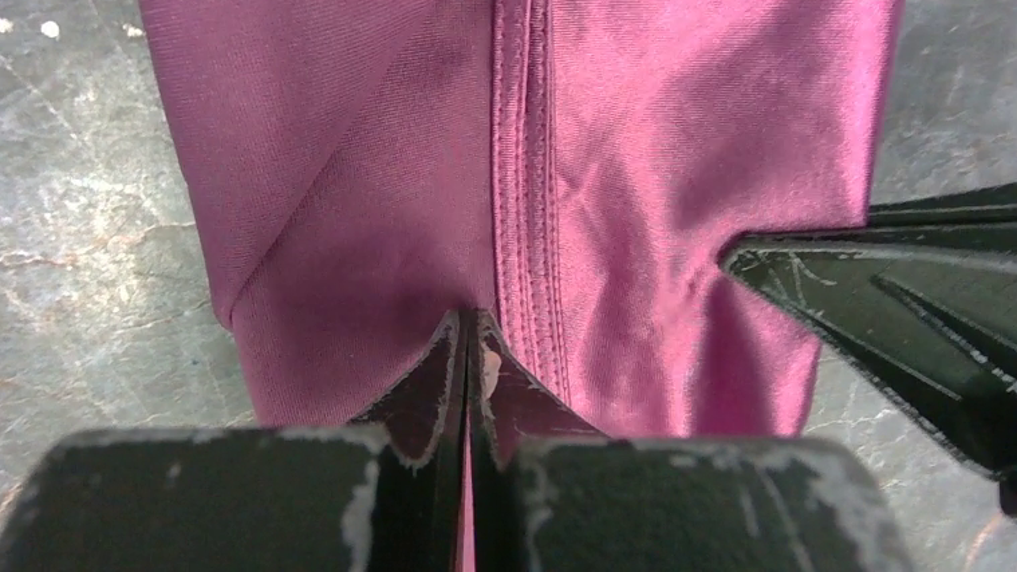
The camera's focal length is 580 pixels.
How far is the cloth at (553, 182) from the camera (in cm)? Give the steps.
True size ~ 16.0 cm
Edges: (188, 182), (868, 182)
Size in the image = 868 - 188 = 680 px
Depth = focal length * true size / size in the image = 580 * 16.0 / 680 = 13.6 cm
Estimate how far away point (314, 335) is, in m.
0.14
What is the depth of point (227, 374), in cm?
13.8
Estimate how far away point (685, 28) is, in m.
0.14
